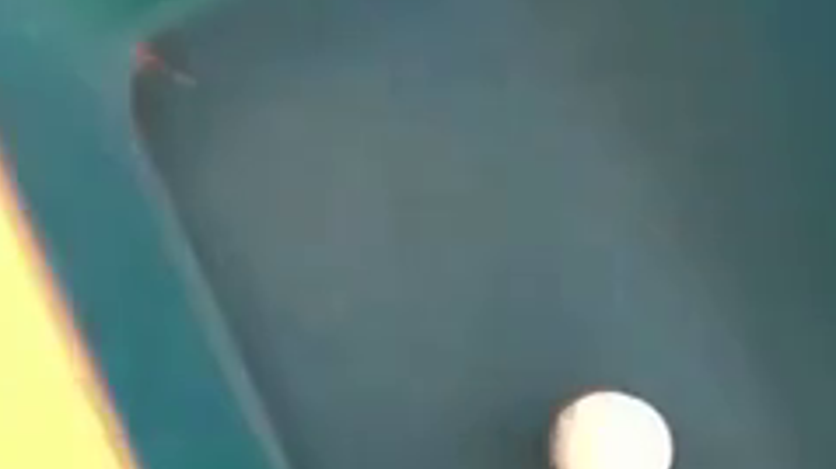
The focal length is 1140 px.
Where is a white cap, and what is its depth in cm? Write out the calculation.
Pixel: (613, 439)
Edge pixels: (550, 448), (673, 448)
Size in the image = 673 - 550 = 123 px
True size: about 2.0 cm
Distance from the camera = focal length * true size / size in the image = 1140 * 2.0 / 123 = 18.5 cm
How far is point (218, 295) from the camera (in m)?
0.225
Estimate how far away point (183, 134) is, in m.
0.226
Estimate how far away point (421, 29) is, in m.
0.223
